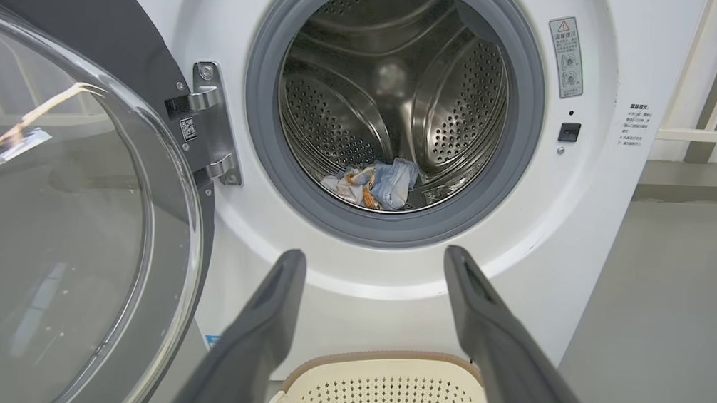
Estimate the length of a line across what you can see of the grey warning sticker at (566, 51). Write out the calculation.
True size ≈ 7.9 cm
Opposite edges: (562, 18), (573, 95)
Apparent size = √((573 − 562)² + (95 − 18)²) = 78 px
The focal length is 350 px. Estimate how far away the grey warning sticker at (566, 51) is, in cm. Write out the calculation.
Distance from the camera = focal length × true size ÷ apparent size = 350 × 7.9 ÷ 78 = 35.4 cm
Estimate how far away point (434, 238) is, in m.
0.463
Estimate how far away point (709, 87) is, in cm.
120.2
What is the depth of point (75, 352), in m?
0.240
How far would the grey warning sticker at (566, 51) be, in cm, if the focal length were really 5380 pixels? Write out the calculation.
Distance from the camera = focal length × true size ÷ apparent size = 5380 × 7.9 ÷ 78 = 544.9 cm
